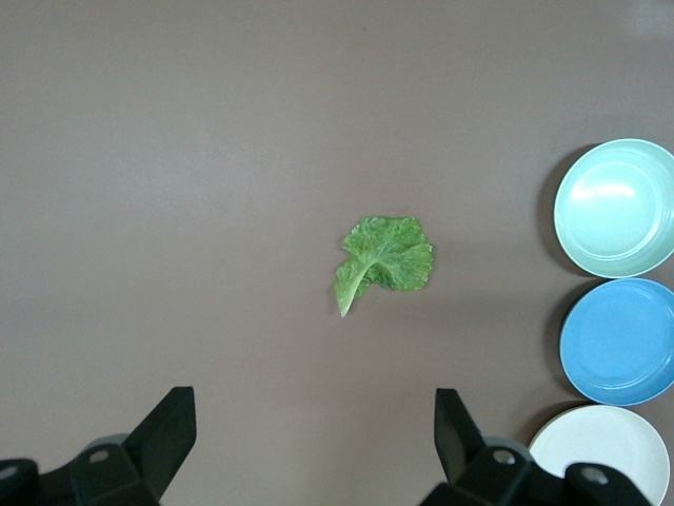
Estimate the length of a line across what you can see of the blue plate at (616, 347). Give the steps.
Actual span ~ 19.7 cm
Edges: (617, 279), (617, 405)
Span in the image = 405 - 279 = 126 px
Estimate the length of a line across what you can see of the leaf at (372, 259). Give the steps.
Actual span ~ 14.1 cm
Edges: (336, 273), (426, 240)
Span in the image = sqrt((426 - 336)**2 + (273 - 240)**2) = 96 px
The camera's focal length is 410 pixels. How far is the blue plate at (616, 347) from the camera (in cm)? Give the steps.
Distance from the camera = focal length * actual span / span in the image = 410 * 19.7 / 126 = 64.1 cm
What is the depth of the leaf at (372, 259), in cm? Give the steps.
Distance from the camera = focal length * actual span / span in the image = 410 * 14.1 / 96 = 60.2 cm
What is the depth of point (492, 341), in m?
0.63
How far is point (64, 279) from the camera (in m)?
0.61
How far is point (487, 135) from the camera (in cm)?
59.1
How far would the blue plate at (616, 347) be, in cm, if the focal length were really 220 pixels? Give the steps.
Distance from the camera = focal length * actual span / span in the image = 220 * 19.7 / 126 = 34.4 cm
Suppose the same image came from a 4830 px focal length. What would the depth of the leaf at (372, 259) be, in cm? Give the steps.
Distance from the camera = focal length * actual span / span in the image = 4830 * 14.1 / 96 = 709.4 cm
